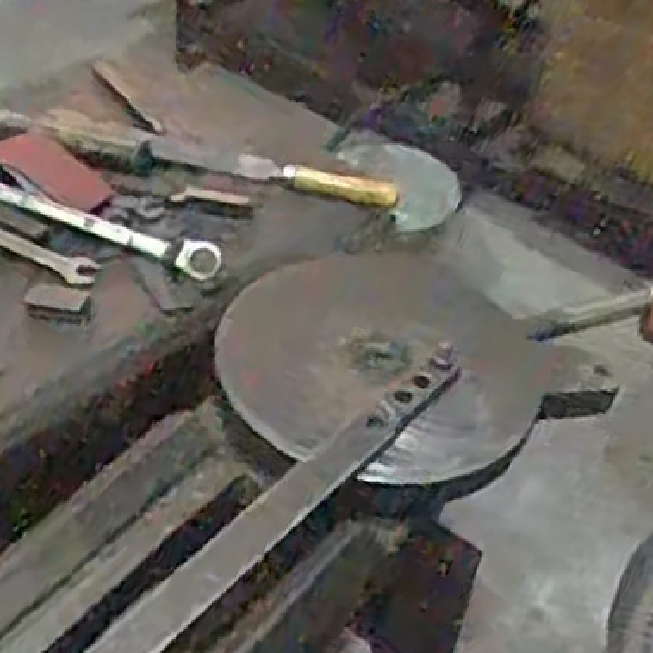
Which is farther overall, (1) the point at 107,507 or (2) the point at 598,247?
(2) the point at 598,247

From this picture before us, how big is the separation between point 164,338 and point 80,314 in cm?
6.0

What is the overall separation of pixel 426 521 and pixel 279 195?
0.915 ft

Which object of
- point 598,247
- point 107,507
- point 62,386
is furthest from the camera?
point 598,247

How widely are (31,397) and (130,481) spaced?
10.0 cm

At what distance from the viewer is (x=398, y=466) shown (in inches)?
24.54

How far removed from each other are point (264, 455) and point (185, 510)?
5.3 cm

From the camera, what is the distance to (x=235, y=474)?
2.099 feet

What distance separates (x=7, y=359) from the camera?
0.711 metres

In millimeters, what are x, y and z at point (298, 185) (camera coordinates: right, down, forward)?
(-20, -101, 831)

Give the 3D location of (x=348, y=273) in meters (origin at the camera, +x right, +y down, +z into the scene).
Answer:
(0.014, -0.034, 0.730)

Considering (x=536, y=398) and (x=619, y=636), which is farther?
(x=619, y=636)

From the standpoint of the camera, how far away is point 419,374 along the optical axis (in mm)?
662

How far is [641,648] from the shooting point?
0.739 meters

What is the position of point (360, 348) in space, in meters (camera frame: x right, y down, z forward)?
(0.020, 0.013, 0.680)

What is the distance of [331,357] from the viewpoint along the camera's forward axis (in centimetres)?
67.2

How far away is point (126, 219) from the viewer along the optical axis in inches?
31.64

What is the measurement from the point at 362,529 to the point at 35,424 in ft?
0.691

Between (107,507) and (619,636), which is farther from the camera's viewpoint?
(619,636)

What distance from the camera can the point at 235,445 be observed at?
643mm

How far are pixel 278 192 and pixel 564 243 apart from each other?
0.282m

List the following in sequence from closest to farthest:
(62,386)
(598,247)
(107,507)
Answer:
(107,507) → (62,386) → (598,247)

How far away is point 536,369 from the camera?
2.246ft
